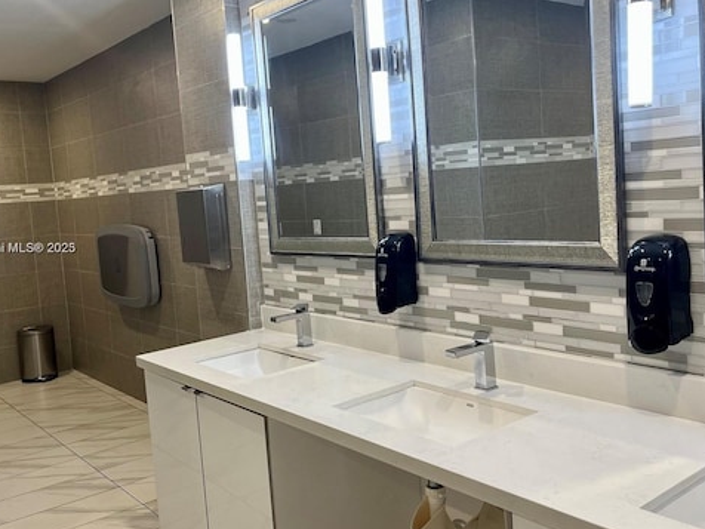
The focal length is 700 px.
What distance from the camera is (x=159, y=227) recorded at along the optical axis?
4.26 meters

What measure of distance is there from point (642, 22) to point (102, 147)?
412cm

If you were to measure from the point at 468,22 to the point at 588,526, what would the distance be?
4.64 feet

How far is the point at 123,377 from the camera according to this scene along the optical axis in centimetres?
508

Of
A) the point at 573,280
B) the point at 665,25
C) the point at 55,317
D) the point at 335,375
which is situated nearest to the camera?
the point at 665,25

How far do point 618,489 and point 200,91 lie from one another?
2.46 m

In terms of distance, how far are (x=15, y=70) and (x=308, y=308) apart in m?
3.66

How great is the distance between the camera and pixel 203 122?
312 cm

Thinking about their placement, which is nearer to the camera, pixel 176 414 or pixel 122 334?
pixel 176 414

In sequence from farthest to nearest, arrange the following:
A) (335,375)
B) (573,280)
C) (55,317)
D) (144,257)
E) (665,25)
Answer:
(55,317) > (144,257) > (335,375) > (573,280) > (665,25)

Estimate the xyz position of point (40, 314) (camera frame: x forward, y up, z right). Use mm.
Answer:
(5851, -416, -2582)

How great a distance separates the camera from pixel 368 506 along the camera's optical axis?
7.52ft

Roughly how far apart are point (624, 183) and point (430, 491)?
0.91m

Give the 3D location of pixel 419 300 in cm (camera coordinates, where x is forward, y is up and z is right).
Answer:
(229, -12, 22)

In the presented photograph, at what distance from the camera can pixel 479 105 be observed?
2.02 m

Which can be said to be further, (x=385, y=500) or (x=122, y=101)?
(x=122, y=101)

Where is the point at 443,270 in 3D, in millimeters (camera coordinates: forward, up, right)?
(2193, -18, 285)

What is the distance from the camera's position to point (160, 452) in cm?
266

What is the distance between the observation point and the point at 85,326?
564 cm

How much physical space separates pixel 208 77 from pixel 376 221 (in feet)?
3.79

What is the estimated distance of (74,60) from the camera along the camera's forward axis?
4893 mm

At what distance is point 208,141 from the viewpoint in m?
3.12
